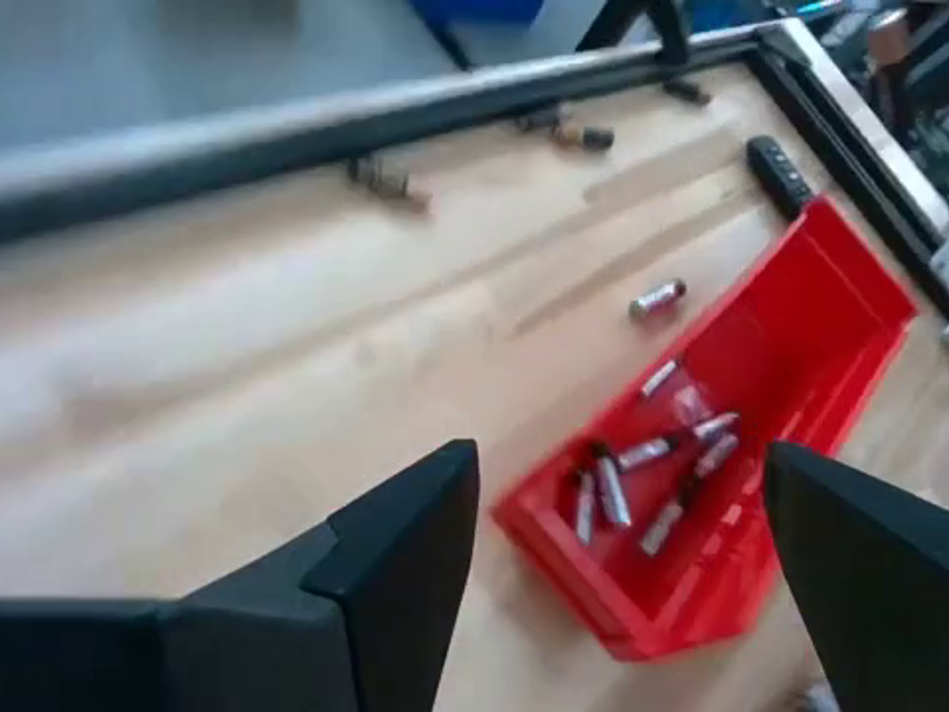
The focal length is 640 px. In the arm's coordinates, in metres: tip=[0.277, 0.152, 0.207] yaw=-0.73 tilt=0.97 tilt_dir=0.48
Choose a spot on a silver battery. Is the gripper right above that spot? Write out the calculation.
Silver battery: at (722, 447)
Going straight down, the gripper lands at: (370, 633)
Gap right in the image ~ 0.198 m
Gap up in the image ~ 0.119 m
Image right, in the arm's axes = (cos(yaw), sin(yaw)) = (cos(-0.73), sin(-0.73)) = (0.745, -0.667)
Image up, in the arm's axes = (-sin(yaw), cos(yaw)) = (0.667, 0.745)
Move = gap right * image right + gap up * image up = 0.198 * (0.745, -0.667) + 0.119 * (0.667, 0.745) = (0.227, -0.043) m
New position = tip + move = (0.277, 0.152) + (0.227, -0.043) = (0.504, 0.109) m
Distance to move = sqrt(0.227**2 + (-0.043)**2) = 0.231 m
Lined up (within 0.02 m)? 0.231 >= 0.02, so no
